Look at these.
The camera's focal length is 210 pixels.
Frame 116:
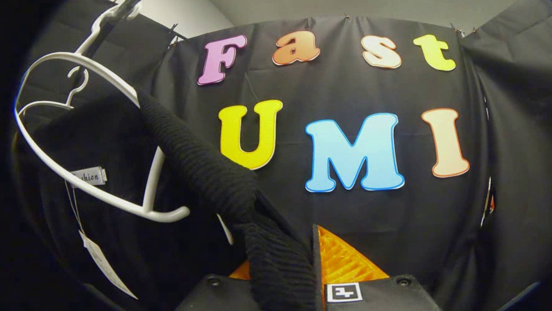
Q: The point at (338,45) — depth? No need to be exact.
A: 72 centimeters
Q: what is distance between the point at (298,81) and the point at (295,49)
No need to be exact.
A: 21 centimeters
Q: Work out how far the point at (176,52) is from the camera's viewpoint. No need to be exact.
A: 100 centimeters
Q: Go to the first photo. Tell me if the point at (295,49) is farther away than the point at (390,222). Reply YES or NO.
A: YES
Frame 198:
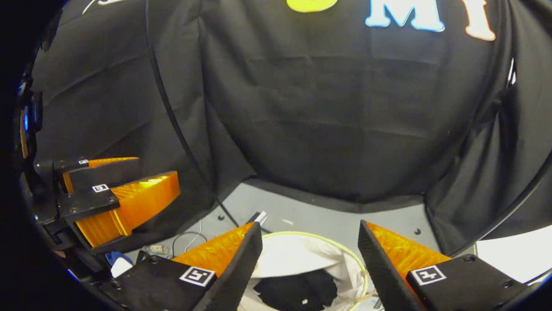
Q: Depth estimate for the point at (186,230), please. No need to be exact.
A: 102 centimeters
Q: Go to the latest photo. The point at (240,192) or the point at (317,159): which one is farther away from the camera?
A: the point at (240,192)
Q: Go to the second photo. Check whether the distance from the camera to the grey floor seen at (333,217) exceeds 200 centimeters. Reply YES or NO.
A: NO
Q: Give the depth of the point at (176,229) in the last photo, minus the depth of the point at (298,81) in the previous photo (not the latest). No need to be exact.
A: 27 centimeters
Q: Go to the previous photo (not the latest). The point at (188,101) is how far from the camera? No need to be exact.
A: 87 centimeters
